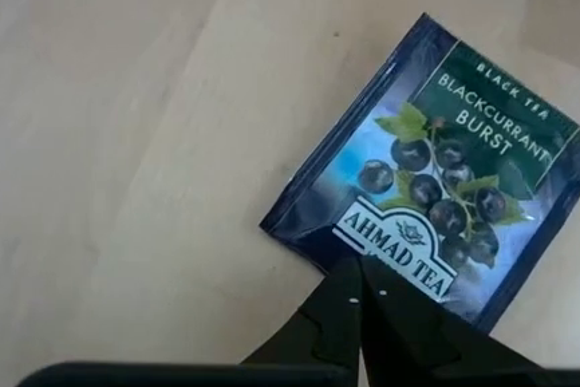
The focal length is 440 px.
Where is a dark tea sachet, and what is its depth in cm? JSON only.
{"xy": [438, 185], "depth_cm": 11.4}
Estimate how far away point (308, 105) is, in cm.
12.3
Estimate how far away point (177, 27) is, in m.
0.123
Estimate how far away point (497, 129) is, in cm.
11.6
